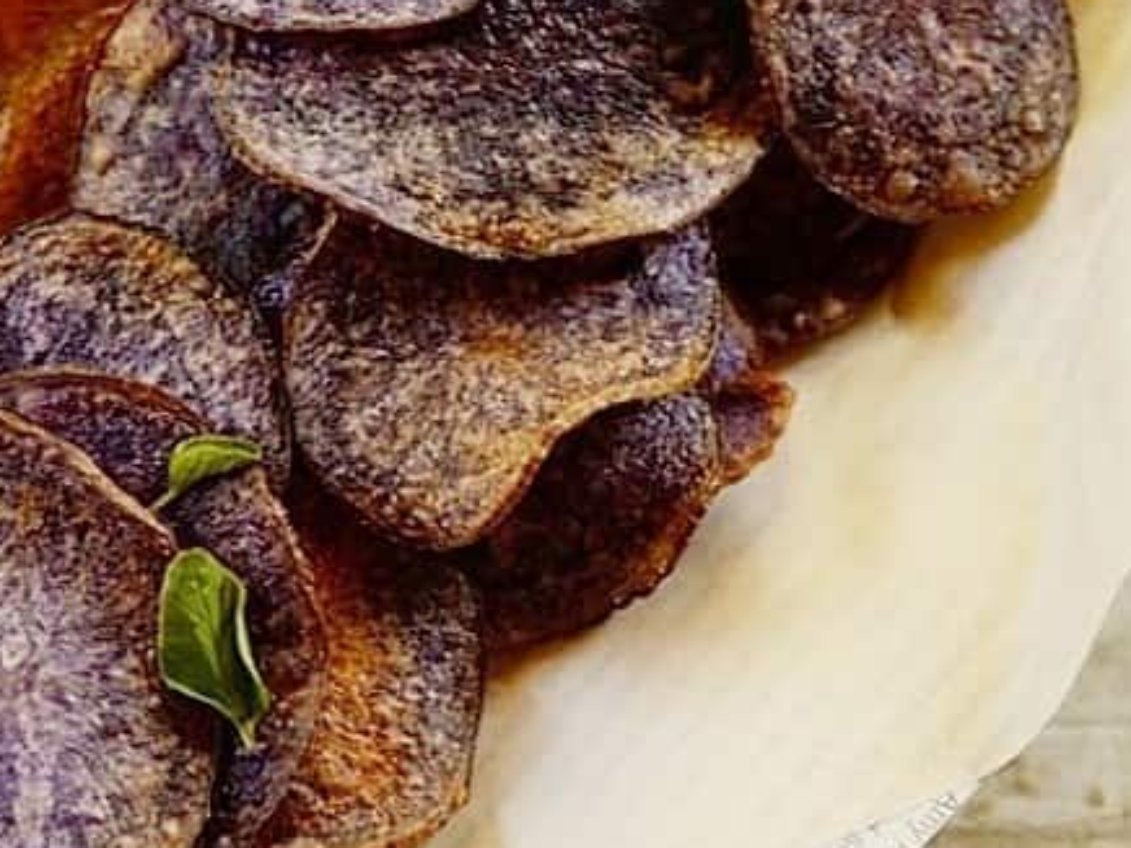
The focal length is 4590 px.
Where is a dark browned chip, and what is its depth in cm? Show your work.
Position in the image: (525, 97)
Edges: (245, 154), (748, 50)
Apparent size = √((748 − 245)² + (154 − 50)²) = 514 px
Physical size ≈ 5.0 cm
Distance from the camera = focal length × physical size ÷ apparent size = 4590 × 5.0 ÷ 514 = 44.6 cm
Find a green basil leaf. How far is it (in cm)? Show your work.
Position in the image: (211, 641)
Edges: (180, 551), (247, 748)
Apparent size = √((247 − 180)² + (748 − 551)²) = 208 px
Physical size ≈ 1.9 cm
Distance from the camera = focal length × physical size ÷ apparent size = 4590 × 1.9 ÷ 208 = 41.9 cm
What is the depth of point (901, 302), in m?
0.47
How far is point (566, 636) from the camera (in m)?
0.46
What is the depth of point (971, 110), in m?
0.46
